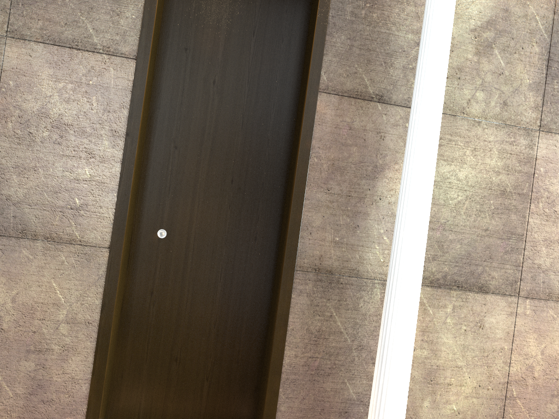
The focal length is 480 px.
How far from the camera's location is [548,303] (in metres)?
2.92

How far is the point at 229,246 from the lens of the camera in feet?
9.39

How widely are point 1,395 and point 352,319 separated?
1873mm

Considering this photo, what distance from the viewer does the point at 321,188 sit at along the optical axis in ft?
8.87

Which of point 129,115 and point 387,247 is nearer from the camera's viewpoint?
point 129,115

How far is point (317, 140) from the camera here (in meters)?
2.70

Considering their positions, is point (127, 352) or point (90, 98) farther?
point (127, 352)

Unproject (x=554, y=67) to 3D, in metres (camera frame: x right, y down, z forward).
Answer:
(1.66, -0.85, 2.92)

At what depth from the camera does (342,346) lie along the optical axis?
107 inches

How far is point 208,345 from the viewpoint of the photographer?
2847 millimetres

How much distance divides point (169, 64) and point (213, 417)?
2083 millimetres

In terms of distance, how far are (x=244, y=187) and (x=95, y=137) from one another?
87cm

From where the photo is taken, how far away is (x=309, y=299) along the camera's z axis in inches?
106

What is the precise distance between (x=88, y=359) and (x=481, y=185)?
2396 millimetres

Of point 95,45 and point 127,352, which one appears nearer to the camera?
point 95,45

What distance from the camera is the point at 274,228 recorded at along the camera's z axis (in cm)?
290

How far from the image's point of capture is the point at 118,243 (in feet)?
8.32

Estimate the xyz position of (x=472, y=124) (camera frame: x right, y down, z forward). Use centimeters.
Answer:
(113, -50, 284)

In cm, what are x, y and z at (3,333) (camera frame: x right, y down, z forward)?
(-140, 63, 246)

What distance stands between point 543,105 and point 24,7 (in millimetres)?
2950

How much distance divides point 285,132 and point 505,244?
147 centimetres
